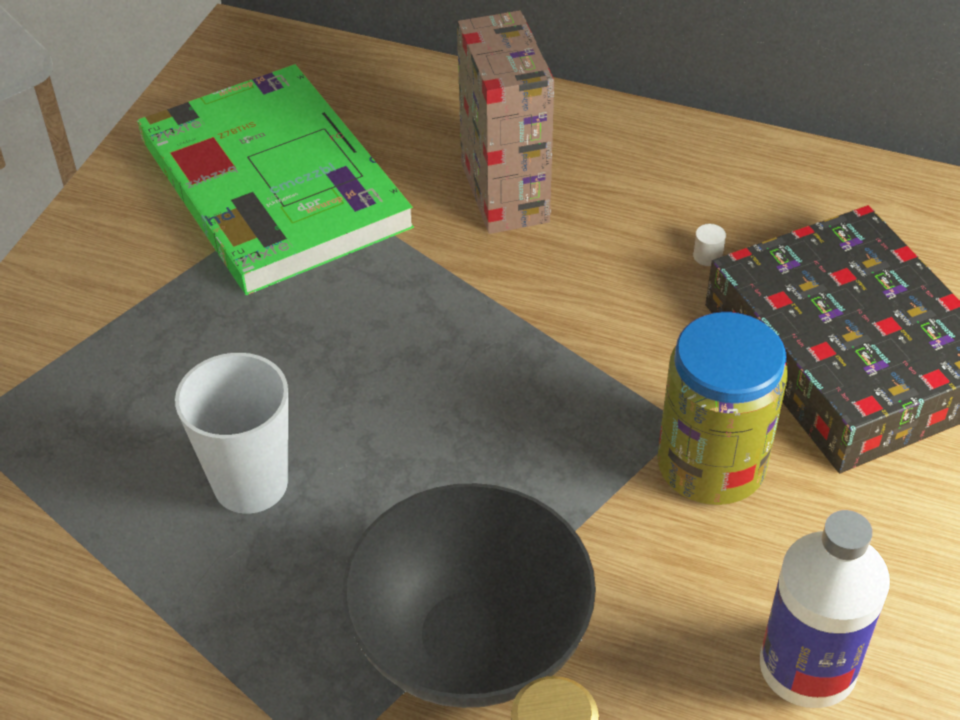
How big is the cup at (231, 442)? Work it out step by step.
True size ~ 12.5 cm
Edges: (231, 353), (231, 510)
Size in the image = 510 - 353 = 157 px
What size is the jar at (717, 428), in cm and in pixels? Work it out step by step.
True size ~ 15.3 cm
Edges: (705, 503), (737, 314)
Size in the image = sqrt((737 - 705)**2 + (503 - 314)**2) = 192 px
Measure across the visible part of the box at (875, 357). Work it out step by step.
True size ~ 21.5 cm
Edges: (779, 236), (935, 433)
Size in the image = sqrt((935 - 779)**2 + (433 - 236)**2) = 251 px
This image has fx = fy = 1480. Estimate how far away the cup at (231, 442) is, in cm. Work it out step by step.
Distance = focal length * true size / size in the image = 1480 * 12.5 / 157 = 117.8 cm
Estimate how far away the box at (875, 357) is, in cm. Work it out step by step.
Distance = focal length * true size / size in the image = 1480 * 21.5 / 251 = 126.8 cm
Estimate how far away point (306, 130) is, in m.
1.430
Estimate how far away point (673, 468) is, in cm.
114.7
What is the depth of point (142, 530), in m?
1.151
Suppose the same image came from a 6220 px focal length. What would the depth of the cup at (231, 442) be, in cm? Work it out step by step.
Distance = focal length * true size / size in the image = 6220 * 12.5 / 157 = 495.2 cm
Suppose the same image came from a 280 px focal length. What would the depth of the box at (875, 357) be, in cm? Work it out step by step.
Distance = focal length * true size / size in the image = 280 * 21.5 / 251 = 24.0 cm
